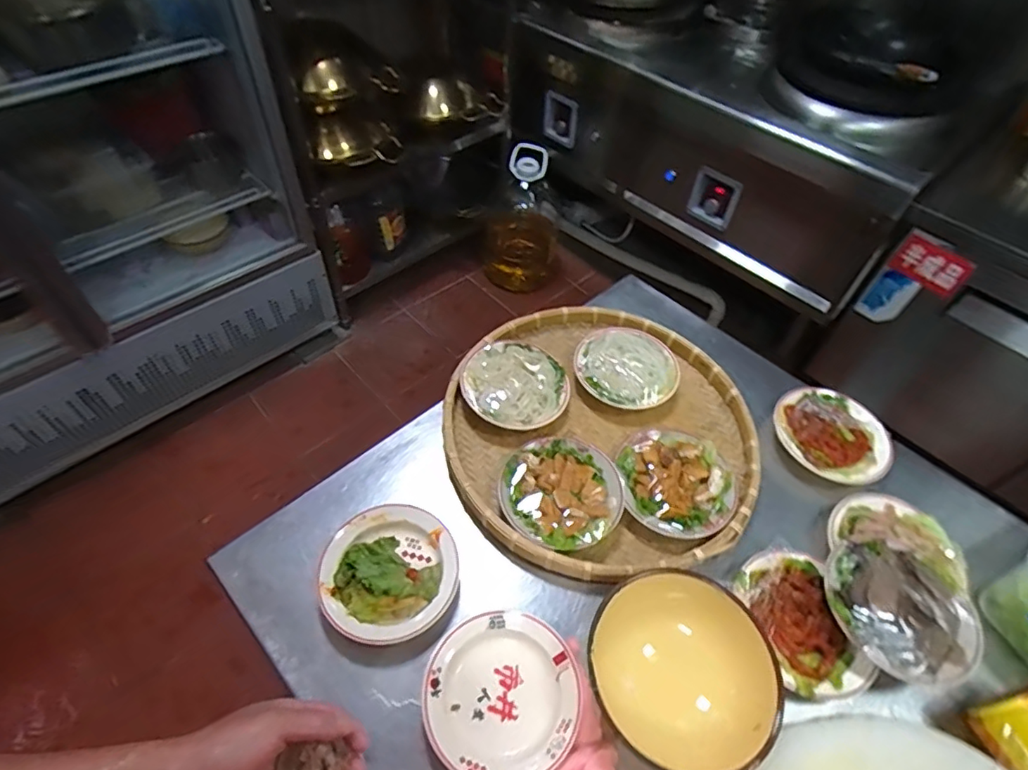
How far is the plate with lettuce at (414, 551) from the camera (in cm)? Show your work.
Opposite edges: (389, 503), (388, 645)
Real size ≈ 16.0 cm
Size in pixels = √((389 − 388)² + (645 − 503)²) = 142 px
Focal length ≈ 540 px
Distance from the camera = focal length × real size ÷ size in pixels = 540 × 16.0 ÷ 142 = 60.8 cm
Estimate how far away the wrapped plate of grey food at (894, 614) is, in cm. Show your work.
Opposite edges: (827, 560), (975, 669)
Real size ≈ 20.2 cm
Size in pixels = √((975 − 827)² + (669 − 560)²) = 184 px
Distance from the camera = focal length × real size ÷ size in pixels = 540 × 20.2 ÷ 184 = 59.3 cm
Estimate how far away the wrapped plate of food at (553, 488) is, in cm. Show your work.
Opposite edges: (498, 494), (623, 495)
Real size ≈ 15.9 cm
Size in pixels = √((623 − 498)² + (495 − 494)²) = 125 px
Distance from the camera = focal length × real size ÷ size in pixels = 540 × 15.9 ÷ 125 = 68.7 cm
